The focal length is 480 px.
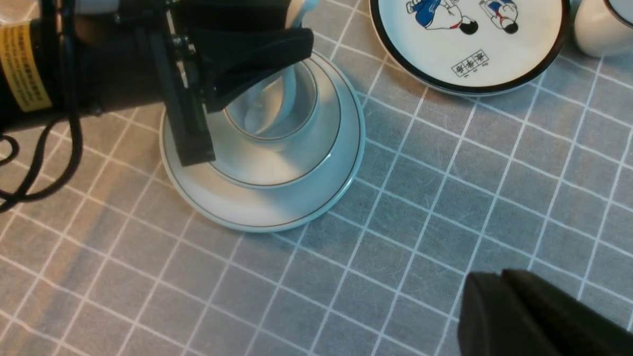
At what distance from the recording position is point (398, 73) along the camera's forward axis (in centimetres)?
46.6

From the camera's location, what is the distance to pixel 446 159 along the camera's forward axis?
0.447 meters

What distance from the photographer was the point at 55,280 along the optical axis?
0.419m

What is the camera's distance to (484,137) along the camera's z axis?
1.484 ft

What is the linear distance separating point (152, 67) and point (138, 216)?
0.199 meters

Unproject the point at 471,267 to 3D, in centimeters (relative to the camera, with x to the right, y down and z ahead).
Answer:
(13.7, 7.9, 42.4)

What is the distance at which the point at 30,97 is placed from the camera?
264 mm

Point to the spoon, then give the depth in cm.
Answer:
[288,85], 35.2 cm

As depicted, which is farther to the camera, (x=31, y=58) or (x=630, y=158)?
(x=630, y=158)

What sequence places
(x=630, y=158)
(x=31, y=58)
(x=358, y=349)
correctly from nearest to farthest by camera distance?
(x=31, y=58) → (x=358, y=349) → (x=630, y=158)

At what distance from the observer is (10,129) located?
0.282 meters

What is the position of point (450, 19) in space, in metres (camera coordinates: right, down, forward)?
(0.131, -0.155, 0.474)

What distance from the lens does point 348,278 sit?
421mm

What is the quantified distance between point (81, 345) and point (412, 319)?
279 millimetres

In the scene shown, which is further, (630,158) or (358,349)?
(630,158)

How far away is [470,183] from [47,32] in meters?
0.347

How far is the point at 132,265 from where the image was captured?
422 mm

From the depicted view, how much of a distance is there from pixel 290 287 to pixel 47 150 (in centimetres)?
25.4
